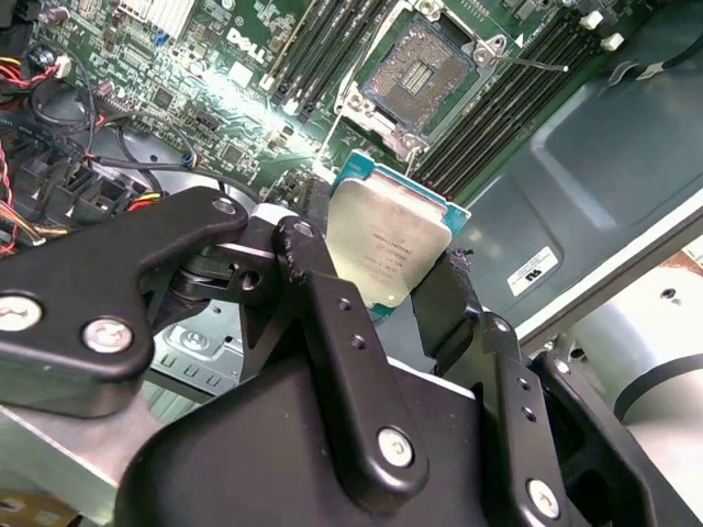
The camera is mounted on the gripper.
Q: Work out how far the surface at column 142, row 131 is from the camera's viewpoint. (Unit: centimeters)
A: Around 31.3 cm
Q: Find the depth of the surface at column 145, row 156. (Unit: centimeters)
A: Around 32.5 cm
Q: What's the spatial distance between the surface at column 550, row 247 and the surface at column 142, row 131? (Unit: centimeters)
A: Around 28.5 cm
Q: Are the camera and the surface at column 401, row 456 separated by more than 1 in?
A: Yes
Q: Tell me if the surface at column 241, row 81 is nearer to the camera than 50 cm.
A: Yes
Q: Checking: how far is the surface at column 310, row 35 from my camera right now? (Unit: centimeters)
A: Around 27.1 cm
